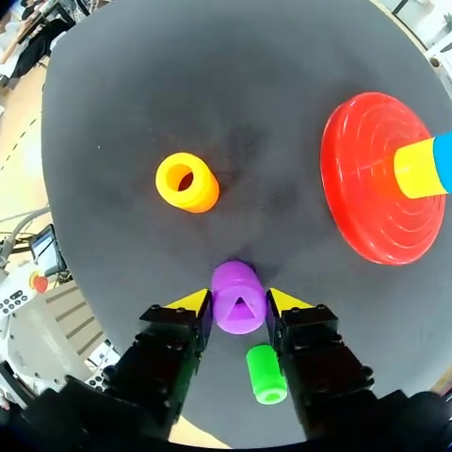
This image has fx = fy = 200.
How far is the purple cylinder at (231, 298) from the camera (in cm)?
10.4
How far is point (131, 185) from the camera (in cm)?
14.0
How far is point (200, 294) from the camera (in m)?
0.098
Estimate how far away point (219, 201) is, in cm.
14.4
